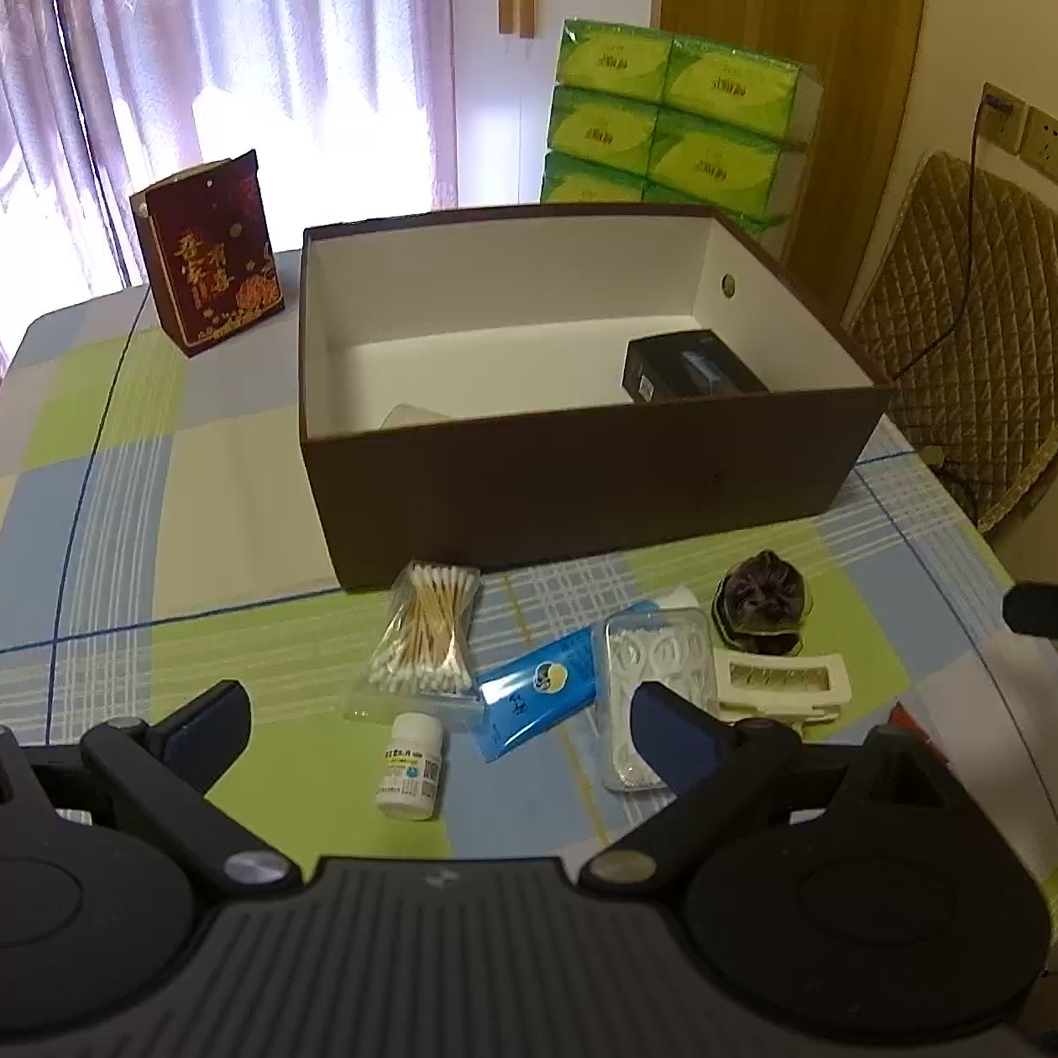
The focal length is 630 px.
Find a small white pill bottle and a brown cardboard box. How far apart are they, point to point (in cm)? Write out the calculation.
Small white pill bottle: at (411, 774), depth ≈ 27.0 cm
Brown cardboard box: at (494, 319), depth ≈ 51.2 cm
Offset in the image plane ≈ 29.9 cm
Depth offset = 51.2 - 27.0 = 24.2 cm
Distance = sqrt(offset in the image plane^2 + depth offset^2) = sqrt(29.9^2 + 24.2^2) = 38.5 cm
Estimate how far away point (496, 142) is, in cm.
106.9
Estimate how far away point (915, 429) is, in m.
0.761
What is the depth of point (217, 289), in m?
0.483
